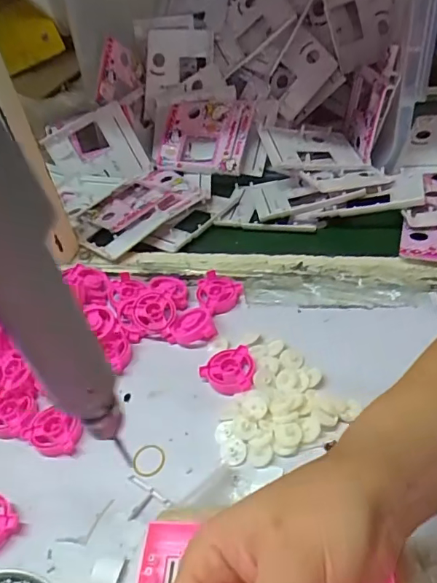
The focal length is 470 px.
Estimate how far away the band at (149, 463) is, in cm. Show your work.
Endpoints: (149, 444), (149, 477)
Real span ≈ 3.0 cm
Apparent span = 477 − 444 = 33 px
Depth = focal length × real span / apparent span = 470 × 3.0 / 33 = 42.7 cm
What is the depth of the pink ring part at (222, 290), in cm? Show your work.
Endpoints: (197, 284), (239, 301)
Real span ≈ 5.3 cm
Apparent span = √((239 − 197)² + (301 − 284)²) = 45 px
Depth = focal length × real span / apparent span = 470 × 5.3 / 45 = 55.4 cm
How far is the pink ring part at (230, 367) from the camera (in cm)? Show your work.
Endpoints: (200, 376), (254, 360)
Real span ≈ 5.7 cm
Apparent span = √((254 − 200)² + (376 − 360)²) = 56 px
Depth = focal length × real span / apparent span = 470 × 5.7 / 56 = 47.8 cm
